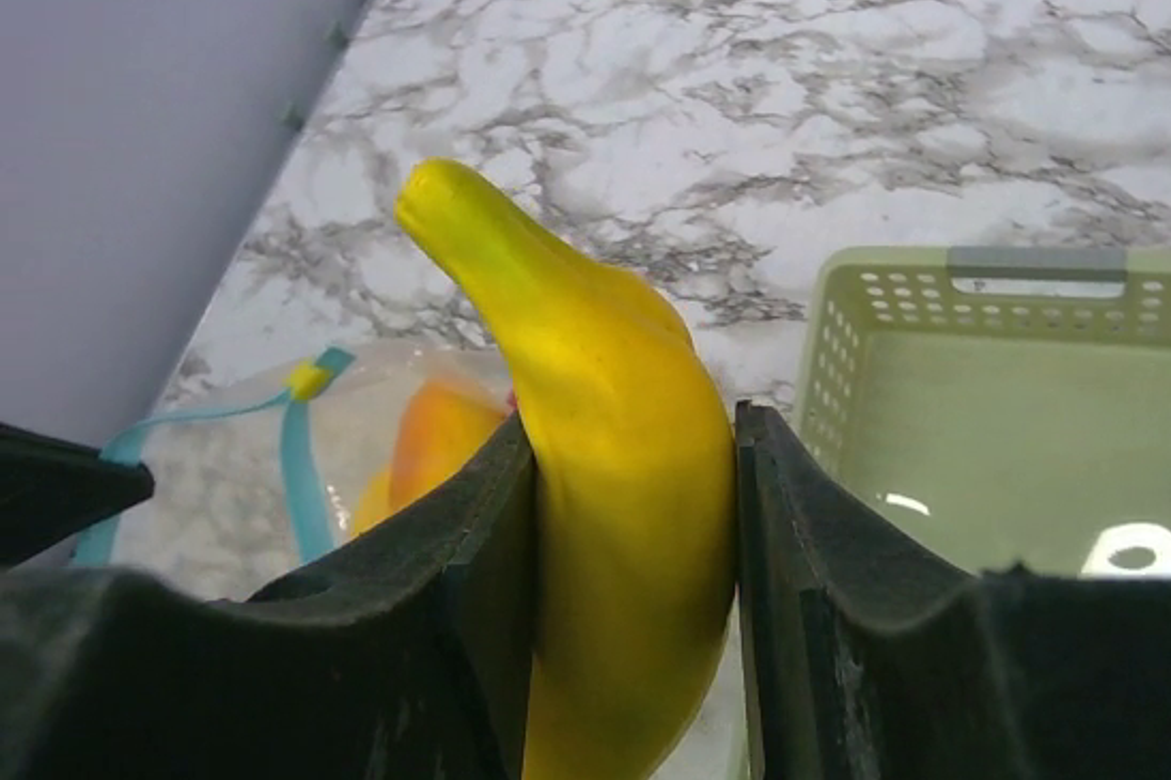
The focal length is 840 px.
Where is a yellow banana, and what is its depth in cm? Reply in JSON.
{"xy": [620, 404], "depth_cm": 11.4}
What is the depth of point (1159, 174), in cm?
47.4
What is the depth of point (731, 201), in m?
0.58
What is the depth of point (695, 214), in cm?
58.7
